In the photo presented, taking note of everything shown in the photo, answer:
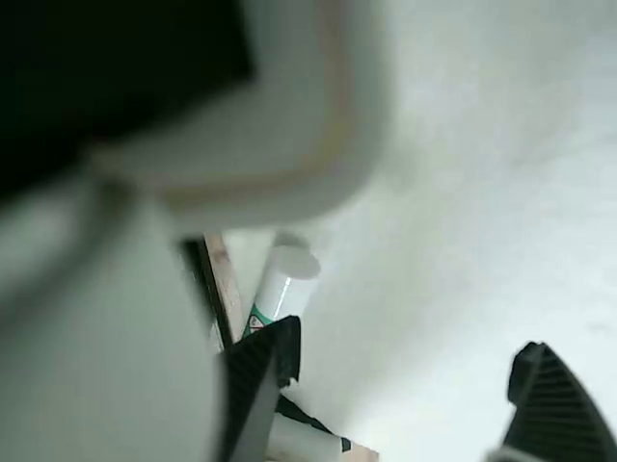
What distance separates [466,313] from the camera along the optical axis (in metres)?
0.177

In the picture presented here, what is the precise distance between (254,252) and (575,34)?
4.41 inches

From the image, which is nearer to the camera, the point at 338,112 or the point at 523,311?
the point at 338,112

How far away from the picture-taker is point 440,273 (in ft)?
0.519

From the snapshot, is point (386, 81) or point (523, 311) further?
point (523, 311)

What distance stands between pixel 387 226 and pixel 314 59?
6.1 cm

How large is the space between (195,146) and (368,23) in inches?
2.22

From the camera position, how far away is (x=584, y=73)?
0.100 metres

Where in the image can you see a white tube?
(281, 283)

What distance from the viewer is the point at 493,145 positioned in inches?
4.60

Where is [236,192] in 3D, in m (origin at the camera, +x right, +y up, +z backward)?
(-0.025, 0.012, -0.134)

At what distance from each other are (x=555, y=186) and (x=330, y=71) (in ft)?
0.242

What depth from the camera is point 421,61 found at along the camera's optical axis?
10.1 centimetres

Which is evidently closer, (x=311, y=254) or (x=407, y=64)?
(x=407, y=64)

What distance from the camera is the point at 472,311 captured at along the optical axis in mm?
175

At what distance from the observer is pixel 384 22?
93 mm

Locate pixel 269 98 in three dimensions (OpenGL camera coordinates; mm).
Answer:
(-12, 33, -108)

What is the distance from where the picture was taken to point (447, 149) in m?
0.119
